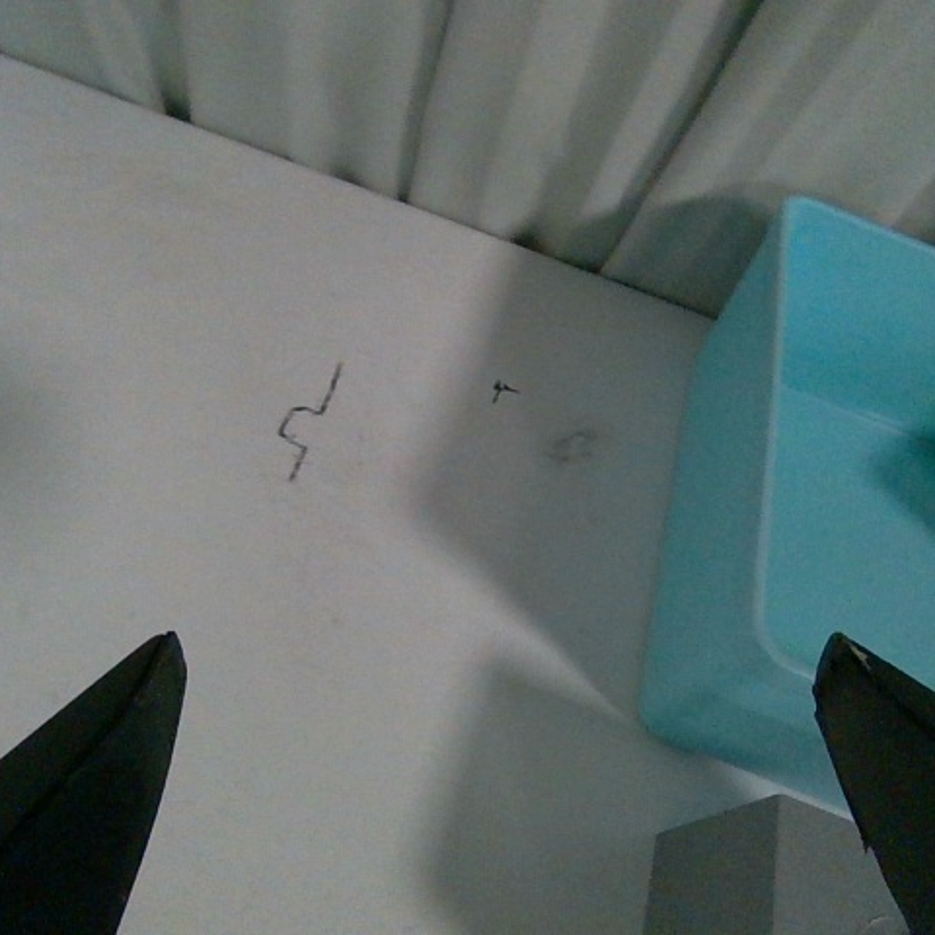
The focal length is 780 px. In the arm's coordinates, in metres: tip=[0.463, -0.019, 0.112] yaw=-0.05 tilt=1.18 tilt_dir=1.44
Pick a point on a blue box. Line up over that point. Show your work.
Blue box: at (858, 476)
Where the gripper would land: (298, 896)
Offset right in the picture ≈ 0.265 m
Offset up in the picture ≈ 0.204 m
Picture right, in the arm's axes = (cos(yaw), sin(yaw)) = (cos(-0.05), sin(-0.05)) = (0.999, -0.050)
Picture up, in the arm's axes = (-sin(yaw), cos(yaw)) = (0.050, 0.999)
Move = offset right × picture right + offset up × picture up = 0.265 × (0.999, -0.050) + 0.204 × (0.050, 0.999) = (0.275, 0.191) m
New position = tip + move = (0.463, -0.019) + (0.275, 0.191) = (0.738, 0.172) m
Length of the move = √(0.275² + 0.191²) = 0.335 m
Already lined up (within 0.02 m)? 0.335 ≥ 0.02, so no
